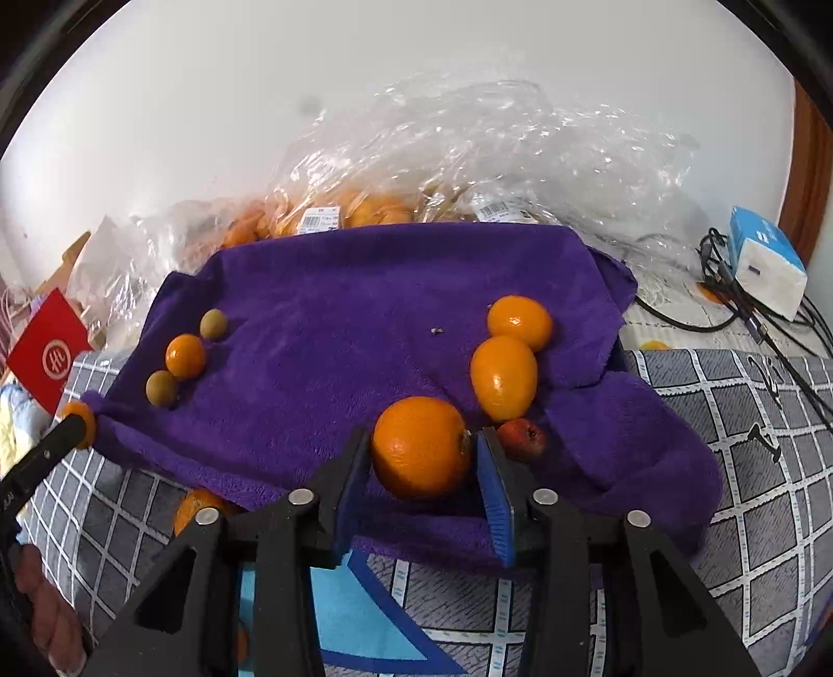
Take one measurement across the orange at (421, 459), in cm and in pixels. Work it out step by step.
Actual span ≈ 3.6 cm
Edge pixels: (417, 396), (424, 497)
Span in the image = √((424 − 417)² + (497 − 396)²) = 101 px
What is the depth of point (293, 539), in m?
0.059
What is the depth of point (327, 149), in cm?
28.6
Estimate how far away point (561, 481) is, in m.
0.121
